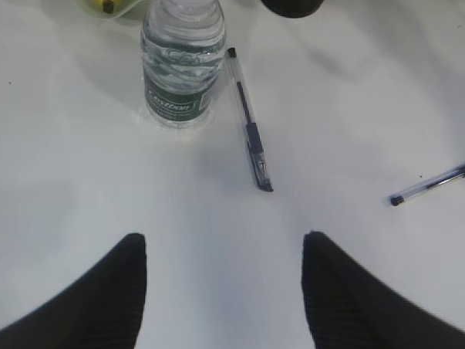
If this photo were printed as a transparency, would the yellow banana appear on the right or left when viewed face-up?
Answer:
left
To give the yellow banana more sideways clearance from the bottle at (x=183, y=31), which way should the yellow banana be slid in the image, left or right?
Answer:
left
